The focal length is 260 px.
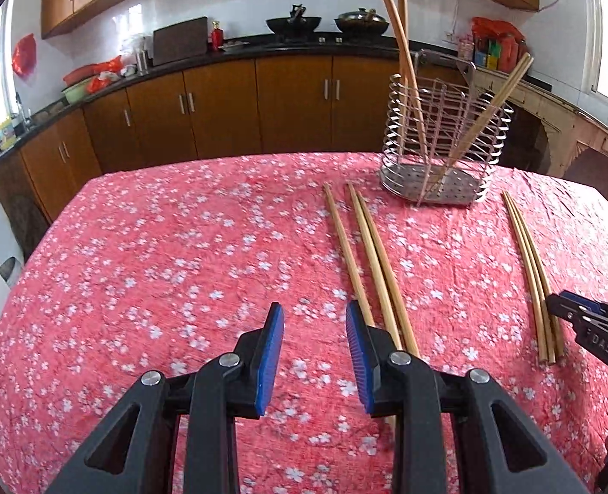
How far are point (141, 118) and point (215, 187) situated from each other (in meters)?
1.366

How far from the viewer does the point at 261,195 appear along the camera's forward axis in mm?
297

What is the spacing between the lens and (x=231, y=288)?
0.205 meters

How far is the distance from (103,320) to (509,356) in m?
0.336

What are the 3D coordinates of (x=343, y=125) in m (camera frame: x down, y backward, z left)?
(-0.662, -1.318, -0.211)

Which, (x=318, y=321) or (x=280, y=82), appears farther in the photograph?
(x=280, y=82)

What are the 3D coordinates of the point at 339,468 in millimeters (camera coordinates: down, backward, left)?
(125, -109, -18)

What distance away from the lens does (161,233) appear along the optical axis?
10.07 inches

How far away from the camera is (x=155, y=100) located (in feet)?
3.678

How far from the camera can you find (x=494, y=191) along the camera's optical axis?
1.024ft

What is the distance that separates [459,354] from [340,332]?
9.1 centimetres

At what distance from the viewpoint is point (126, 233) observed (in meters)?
0.257

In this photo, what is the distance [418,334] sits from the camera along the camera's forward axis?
0.562ft

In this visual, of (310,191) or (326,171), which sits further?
(326,171)

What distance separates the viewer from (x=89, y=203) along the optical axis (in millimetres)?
303

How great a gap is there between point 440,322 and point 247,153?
4.732 feet

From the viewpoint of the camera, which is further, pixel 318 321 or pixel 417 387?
pixel 318 321
